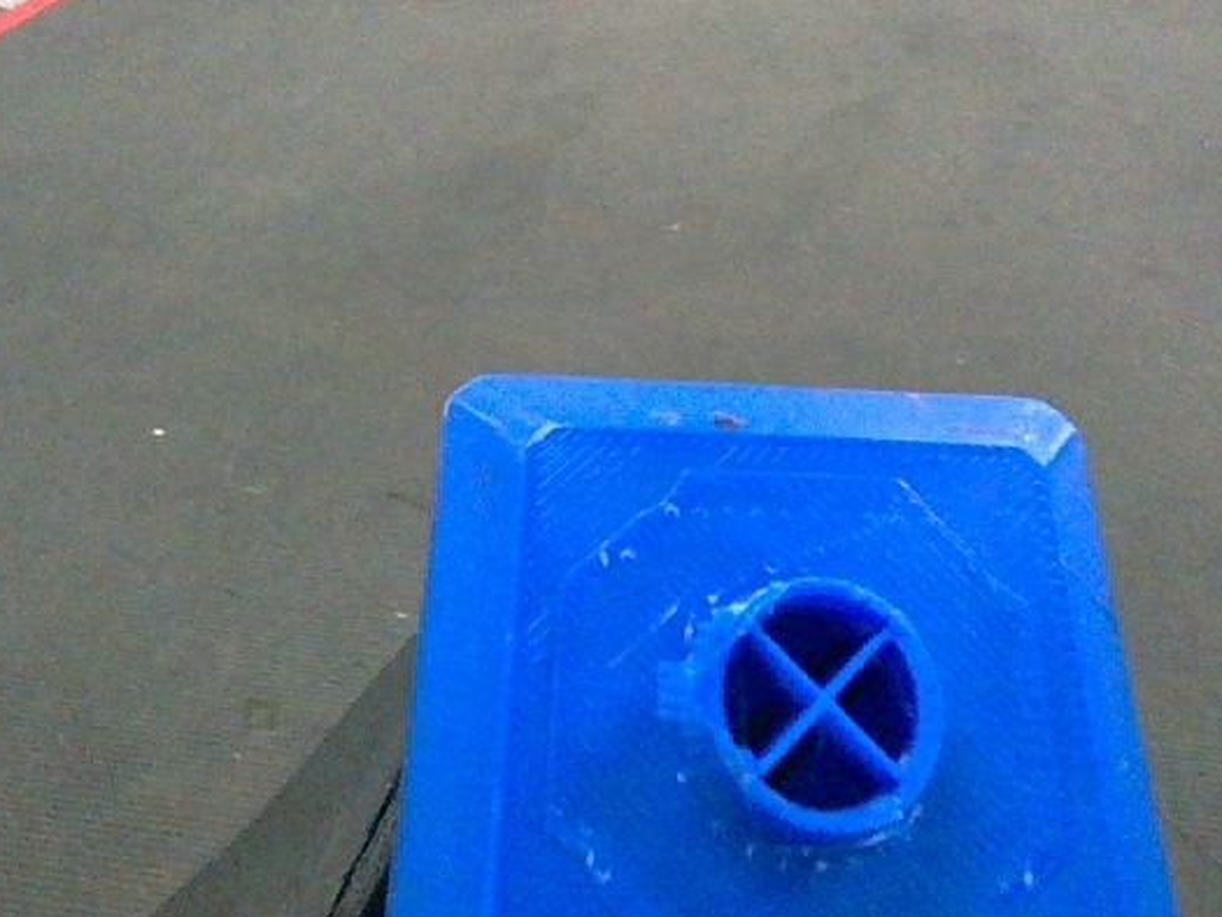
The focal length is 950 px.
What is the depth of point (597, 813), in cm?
6.0
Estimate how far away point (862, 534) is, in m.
0.07
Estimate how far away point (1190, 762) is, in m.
0.30
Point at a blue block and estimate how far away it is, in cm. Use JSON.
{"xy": [771, 662], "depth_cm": 6.2}
